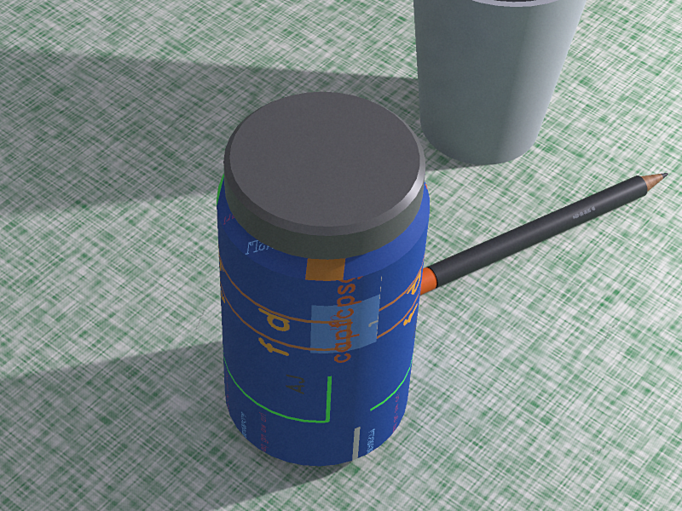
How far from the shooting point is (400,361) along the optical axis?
51.2 centimetres

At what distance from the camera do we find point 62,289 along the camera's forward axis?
0.594m

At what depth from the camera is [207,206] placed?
627mm

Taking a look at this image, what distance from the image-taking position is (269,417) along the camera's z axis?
52.0cm

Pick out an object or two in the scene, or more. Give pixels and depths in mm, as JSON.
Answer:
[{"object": "jar", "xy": [320, 274], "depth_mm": 456}]

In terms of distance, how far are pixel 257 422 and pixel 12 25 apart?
275 millimetres

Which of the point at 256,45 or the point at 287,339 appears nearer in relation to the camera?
the point at 287,339

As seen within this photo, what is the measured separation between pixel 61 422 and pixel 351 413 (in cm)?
11.6

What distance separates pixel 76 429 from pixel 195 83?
0.197m

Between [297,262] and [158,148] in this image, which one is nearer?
[297,262]

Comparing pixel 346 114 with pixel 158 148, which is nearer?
pixel 346 114

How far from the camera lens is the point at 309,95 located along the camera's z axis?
0.482 metres

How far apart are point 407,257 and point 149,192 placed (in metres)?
0.196

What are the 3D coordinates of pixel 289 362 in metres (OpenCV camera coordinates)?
(-0.017, 0.036, 0.490)

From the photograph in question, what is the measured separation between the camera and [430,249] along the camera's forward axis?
0.615 meters

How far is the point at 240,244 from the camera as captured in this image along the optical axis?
463 mm

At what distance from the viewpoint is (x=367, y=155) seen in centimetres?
46.5

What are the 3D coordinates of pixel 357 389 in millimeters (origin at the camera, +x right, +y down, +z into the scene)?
(6, 46, 504)
